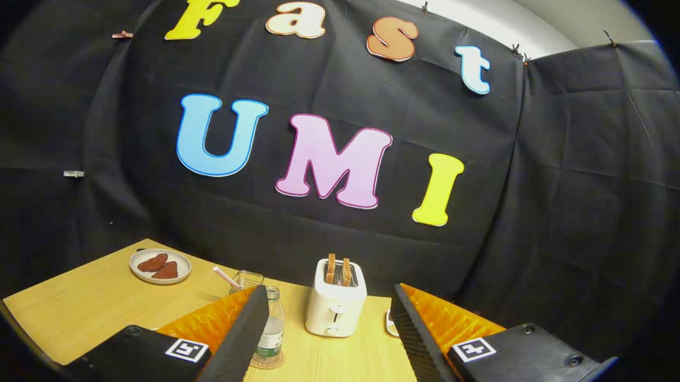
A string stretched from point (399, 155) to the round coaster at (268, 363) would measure 788 millimeters.
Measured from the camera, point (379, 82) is 809 millimeters away.
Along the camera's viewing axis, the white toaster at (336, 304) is 500 millimeters out.
